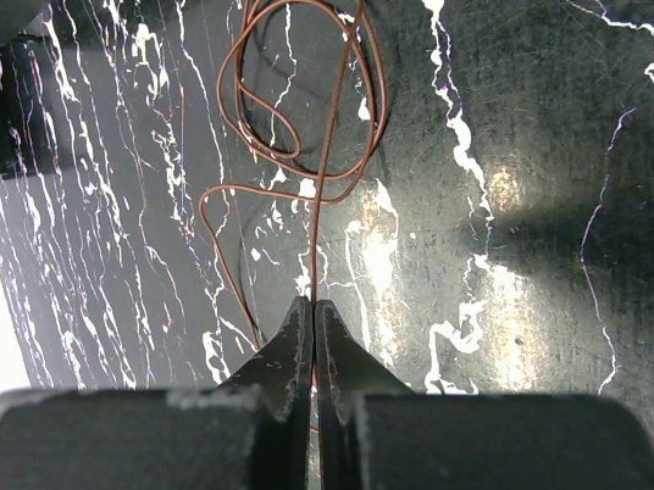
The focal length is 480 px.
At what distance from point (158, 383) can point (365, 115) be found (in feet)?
0.969

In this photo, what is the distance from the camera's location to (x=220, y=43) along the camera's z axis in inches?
9.16

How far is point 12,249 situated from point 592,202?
648 mm

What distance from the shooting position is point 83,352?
49.3cm

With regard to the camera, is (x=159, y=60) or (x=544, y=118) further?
(x=159, y=60)

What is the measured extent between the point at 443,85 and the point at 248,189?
114 mm

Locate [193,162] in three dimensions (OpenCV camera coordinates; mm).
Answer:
(-76, -47, 272)

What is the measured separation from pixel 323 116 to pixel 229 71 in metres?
0.064

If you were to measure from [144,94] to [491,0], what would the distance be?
21.8 cm

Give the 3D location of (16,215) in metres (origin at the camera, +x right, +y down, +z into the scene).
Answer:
(-0.356, -0.034, 0.538)

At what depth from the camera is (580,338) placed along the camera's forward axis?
15.1cm

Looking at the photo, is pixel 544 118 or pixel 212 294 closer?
pixel 544 118

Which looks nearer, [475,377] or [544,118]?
[544,118]

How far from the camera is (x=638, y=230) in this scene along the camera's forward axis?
0.133m

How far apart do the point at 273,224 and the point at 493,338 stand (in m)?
0.117

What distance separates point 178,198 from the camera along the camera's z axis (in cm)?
29.1

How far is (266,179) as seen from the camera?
9.19 inches

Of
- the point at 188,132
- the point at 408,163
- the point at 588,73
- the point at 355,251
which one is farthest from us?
the point at 188,132

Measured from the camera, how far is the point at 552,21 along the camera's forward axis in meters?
0.135

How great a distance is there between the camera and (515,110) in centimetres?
14.8

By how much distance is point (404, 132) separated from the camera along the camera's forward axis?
6.91 inches

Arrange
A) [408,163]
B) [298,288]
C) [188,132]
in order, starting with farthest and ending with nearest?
[188,132] > [298,288] > [408,163]

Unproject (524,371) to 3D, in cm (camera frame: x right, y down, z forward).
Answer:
(6.9, 4.4, 16.6)
